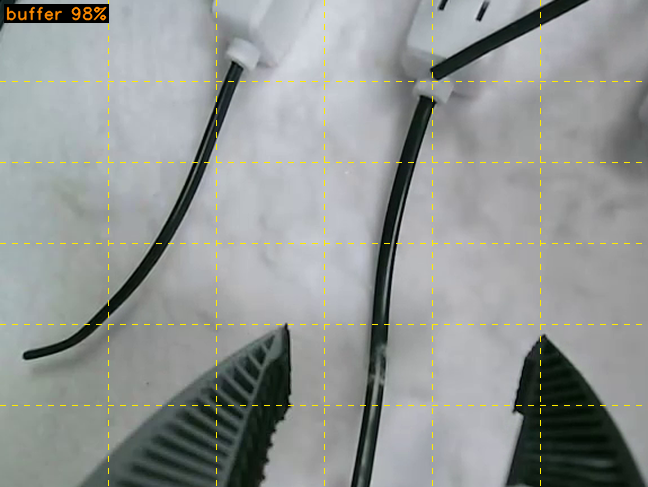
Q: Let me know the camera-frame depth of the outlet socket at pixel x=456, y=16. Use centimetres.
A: 14.2
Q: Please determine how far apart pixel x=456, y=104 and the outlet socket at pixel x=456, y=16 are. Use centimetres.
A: 2.5
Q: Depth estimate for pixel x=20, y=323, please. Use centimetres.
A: 17.2
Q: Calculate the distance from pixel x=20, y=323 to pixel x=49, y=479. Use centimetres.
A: 5.2
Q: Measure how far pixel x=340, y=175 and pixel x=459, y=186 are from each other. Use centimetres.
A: 3.5
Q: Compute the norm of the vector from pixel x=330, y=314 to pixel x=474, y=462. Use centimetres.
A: 5.7
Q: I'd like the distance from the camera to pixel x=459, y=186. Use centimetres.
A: 15.3
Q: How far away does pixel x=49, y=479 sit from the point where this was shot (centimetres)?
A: 16.5
